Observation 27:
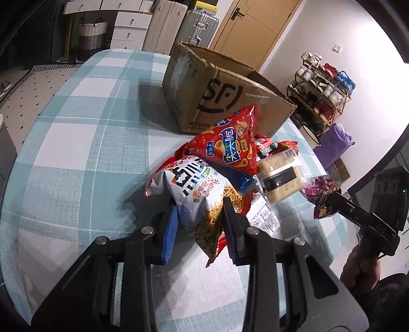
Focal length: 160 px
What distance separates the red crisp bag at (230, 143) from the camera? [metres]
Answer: The camera is 0.138 metres from the red crisp bag at (230, 143).
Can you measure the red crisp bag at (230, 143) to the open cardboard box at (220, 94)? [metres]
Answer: Close to 0.090 metres.
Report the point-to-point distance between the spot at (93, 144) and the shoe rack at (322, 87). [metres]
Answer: roughly 1.917 metres
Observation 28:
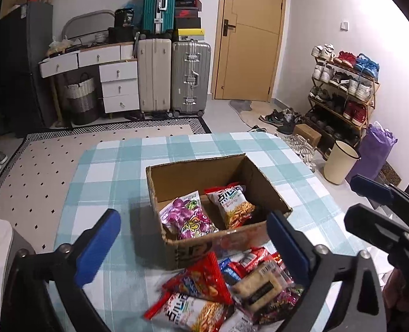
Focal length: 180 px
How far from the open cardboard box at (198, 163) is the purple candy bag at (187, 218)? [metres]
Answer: Just about 0.108 metres.
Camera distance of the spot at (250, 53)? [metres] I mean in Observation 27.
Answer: 2.053 metres from the camera.
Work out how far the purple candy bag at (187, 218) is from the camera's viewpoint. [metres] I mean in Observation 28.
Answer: Estimated at 0.294 metres.
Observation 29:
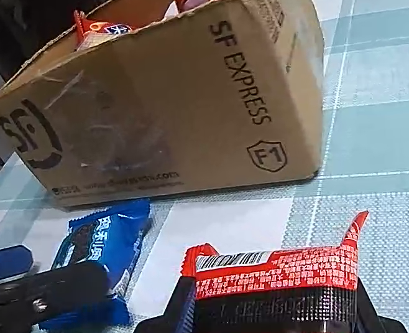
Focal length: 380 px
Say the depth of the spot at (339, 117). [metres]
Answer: The depth is 0.221 metres.
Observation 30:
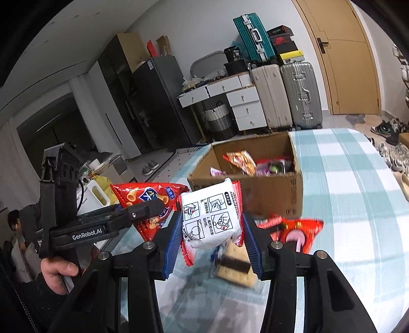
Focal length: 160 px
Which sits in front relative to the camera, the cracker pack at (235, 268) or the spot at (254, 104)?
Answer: The cracker pack at (235, 268) is in front.
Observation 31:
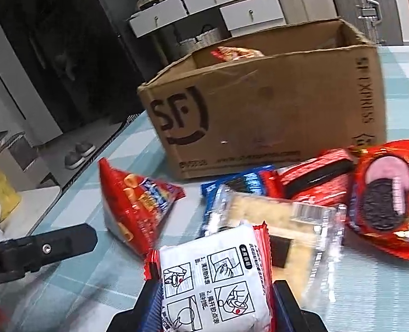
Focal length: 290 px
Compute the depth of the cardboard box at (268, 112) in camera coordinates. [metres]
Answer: Depth: 0.219 metres.
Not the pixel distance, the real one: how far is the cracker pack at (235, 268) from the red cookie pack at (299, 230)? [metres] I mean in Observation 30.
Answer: Just about 0.102 metres.
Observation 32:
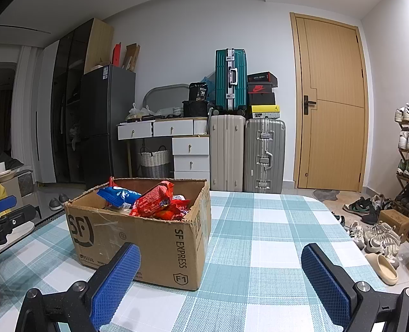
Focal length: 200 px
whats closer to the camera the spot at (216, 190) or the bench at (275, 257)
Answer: Looks like the bench at (275, 257).
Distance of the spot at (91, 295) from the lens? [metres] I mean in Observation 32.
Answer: About 0.055 metres.
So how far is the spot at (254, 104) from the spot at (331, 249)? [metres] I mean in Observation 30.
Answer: That's roughly 1.713 metres.
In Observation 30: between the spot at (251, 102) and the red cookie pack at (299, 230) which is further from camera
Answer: The spot at (251, 102) is the farther one.
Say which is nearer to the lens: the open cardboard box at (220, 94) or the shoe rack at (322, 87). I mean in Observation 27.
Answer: The open cardboard box is closest.
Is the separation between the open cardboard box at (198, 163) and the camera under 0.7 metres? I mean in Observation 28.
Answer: yes
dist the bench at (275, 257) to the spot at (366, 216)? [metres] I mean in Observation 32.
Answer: It comes to 1.528 metres.
